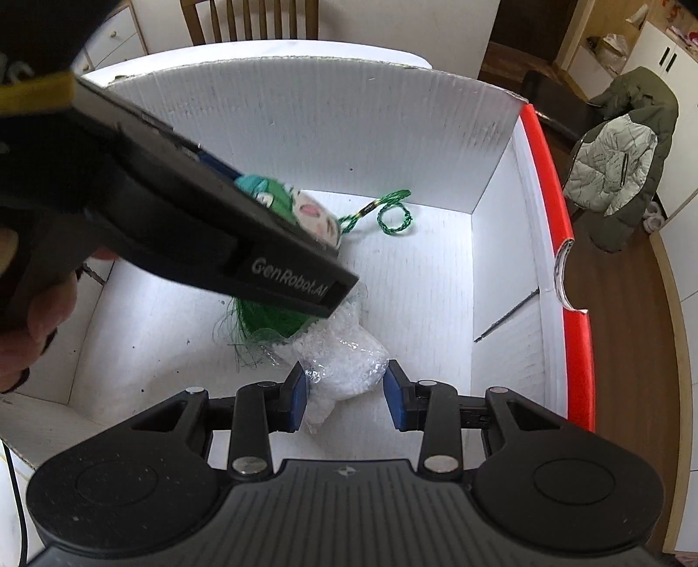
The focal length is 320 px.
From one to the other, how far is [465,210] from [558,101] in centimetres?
115.3

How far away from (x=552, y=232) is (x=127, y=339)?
25.4 centimetres

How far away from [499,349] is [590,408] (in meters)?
0.08

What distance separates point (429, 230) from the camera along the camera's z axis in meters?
0.23

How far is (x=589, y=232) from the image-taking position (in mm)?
894

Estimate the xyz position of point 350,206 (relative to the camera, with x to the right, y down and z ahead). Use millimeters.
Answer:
(4, -62, 233)

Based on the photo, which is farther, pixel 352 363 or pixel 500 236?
pixel 500 236

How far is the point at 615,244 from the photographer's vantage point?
0.80 m

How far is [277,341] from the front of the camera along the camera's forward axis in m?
0.17

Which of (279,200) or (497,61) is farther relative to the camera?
(497,61)

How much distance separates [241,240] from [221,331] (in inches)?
5.49

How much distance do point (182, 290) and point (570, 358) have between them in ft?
0.73

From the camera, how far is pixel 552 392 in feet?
0.32

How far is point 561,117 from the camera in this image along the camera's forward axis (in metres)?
0.82

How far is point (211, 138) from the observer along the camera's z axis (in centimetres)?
19.8

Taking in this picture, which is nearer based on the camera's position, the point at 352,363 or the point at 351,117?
the point at 352,363

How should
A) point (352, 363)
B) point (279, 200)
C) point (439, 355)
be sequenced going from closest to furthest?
point (352, 363), point (279, 200), point (439, 355)

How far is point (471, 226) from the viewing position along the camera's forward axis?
0.23 metres

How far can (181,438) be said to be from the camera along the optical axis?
6.0 cm

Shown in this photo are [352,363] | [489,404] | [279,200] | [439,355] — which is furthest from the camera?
[439,355]

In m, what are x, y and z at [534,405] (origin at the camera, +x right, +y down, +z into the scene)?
(0.053, 0.032, 0.077)

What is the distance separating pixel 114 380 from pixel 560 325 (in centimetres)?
25.1

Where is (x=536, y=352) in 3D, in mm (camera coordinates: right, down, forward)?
(79, 25, 117)
